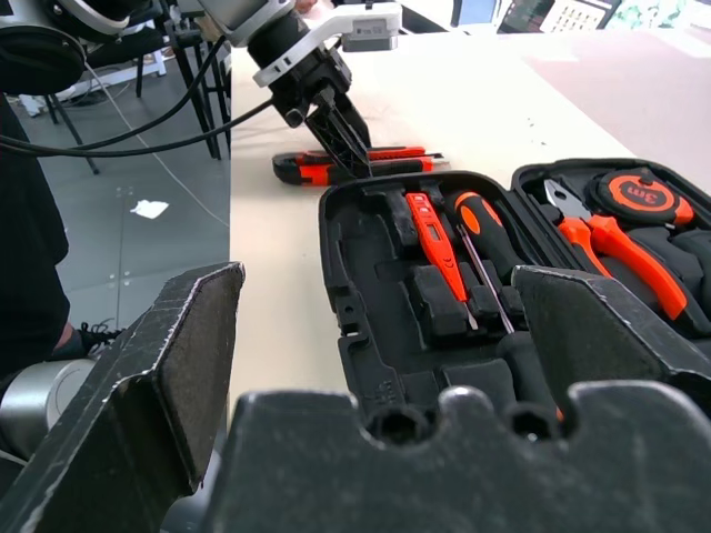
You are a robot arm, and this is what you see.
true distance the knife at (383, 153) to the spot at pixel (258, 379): 22.7 cm
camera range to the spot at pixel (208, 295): 7.8 cm
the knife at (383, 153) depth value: 38.4 cm
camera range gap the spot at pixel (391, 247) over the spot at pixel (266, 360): 5.9 cm
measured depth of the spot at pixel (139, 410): 5.8 cm
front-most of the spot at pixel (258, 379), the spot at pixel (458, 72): the spot at pixel (258, 379)
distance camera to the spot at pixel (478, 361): 22.9 cm
